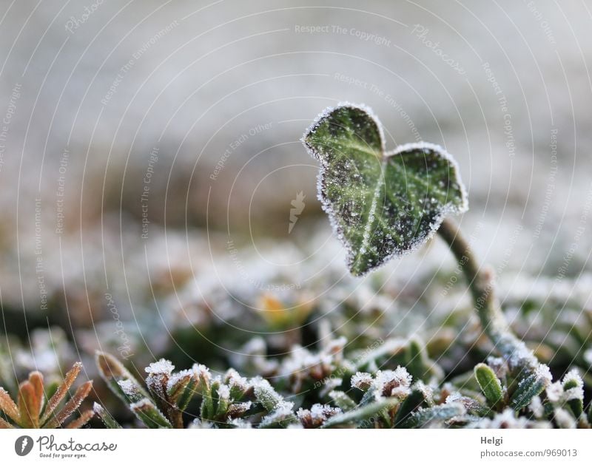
Edge to edge, how wide is the curved plant stem at <487, 301>?
0.004 m
what is distance of the curved plant stem at <487, 301> to the camera
0.157 m
